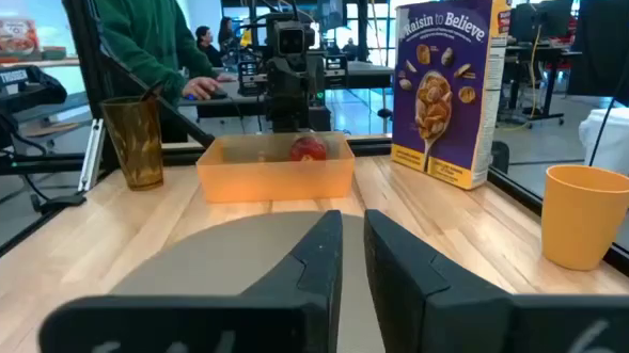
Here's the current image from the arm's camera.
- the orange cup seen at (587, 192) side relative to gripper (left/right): right
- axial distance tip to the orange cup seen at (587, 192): 216 mm
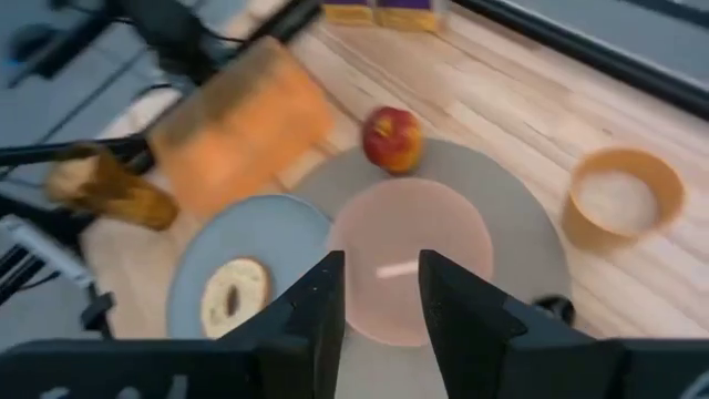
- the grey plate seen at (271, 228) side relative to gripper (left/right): left
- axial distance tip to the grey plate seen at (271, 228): 355 mm
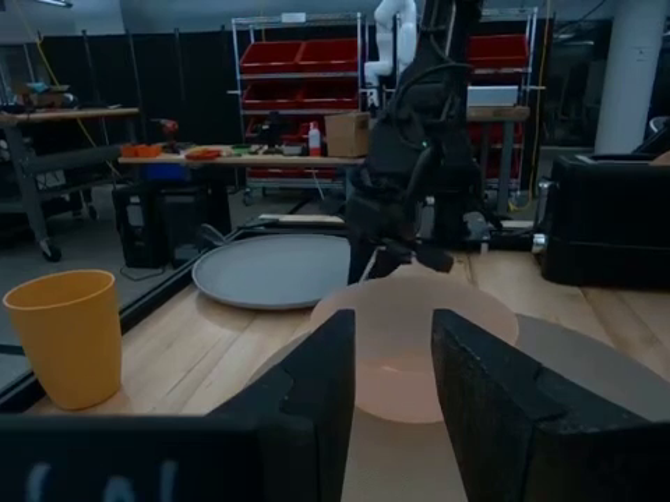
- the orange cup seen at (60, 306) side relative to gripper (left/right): left
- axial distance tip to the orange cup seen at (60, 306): 210 mm
